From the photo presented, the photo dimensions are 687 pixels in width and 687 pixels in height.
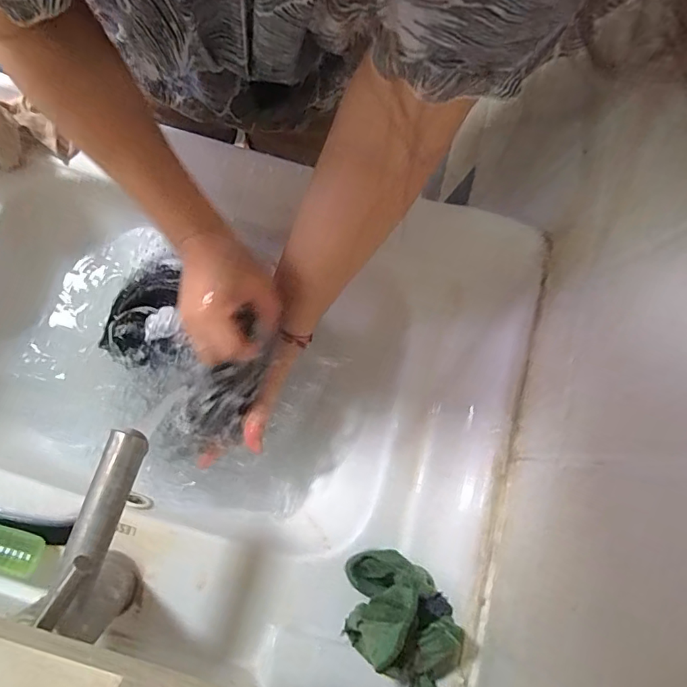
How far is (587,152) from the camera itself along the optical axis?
1.635 ft

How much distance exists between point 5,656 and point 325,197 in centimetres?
35.5

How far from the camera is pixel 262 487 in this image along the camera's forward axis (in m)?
0.504

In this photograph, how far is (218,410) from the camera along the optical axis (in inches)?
17.35

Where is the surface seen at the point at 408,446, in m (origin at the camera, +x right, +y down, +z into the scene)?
(0.053, 0.096, 0.471)

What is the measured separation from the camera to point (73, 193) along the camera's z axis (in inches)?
18.50

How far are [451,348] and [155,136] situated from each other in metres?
0.320

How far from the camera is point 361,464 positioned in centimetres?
48.7

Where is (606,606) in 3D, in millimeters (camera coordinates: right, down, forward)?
(145, 153, 315)

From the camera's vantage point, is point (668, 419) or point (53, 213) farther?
point (53, 213)

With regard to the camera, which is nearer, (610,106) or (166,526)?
(166,526)

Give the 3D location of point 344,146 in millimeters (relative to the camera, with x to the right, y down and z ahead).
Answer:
(-5, -149, 384)

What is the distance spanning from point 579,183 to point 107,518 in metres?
0.486

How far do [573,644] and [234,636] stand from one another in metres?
0.246

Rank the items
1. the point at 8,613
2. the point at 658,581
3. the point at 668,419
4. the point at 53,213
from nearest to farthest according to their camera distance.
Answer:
the point at 658,581, the point at 668,419, the point at 8,613, the point at 53,213

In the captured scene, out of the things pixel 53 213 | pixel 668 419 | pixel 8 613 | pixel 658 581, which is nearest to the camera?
pixel 658 581

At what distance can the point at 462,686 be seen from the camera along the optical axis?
406 millimetres

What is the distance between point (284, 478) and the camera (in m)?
0.514

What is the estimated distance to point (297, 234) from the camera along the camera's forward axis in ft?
1.411

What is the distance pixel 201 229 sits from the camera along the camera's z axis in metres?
0.388

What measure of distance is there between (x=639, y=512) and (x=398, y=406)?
0.677ft

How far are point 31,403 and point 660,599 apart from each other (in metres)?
0.514
